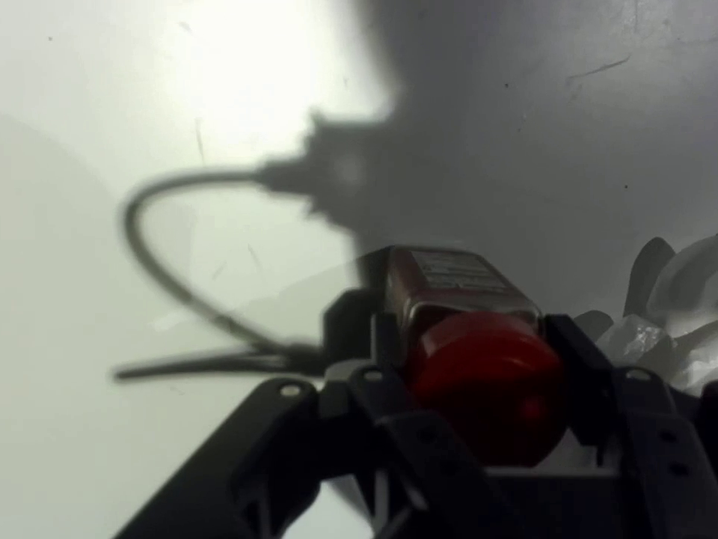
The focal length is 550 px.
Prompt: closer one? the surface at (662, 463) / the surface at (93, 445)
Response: surface at (662, 463)

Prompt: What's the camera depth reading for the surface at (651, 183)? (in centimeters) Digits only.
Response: 23.3

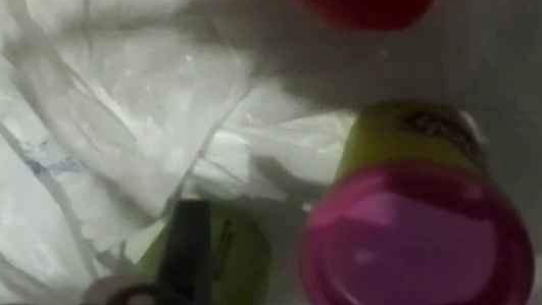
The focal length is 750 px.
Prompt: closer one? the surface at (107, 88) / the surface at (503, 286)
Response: surface at (503, 286)

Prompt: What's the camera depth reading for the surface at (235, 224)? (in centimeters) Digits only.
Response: 22.2

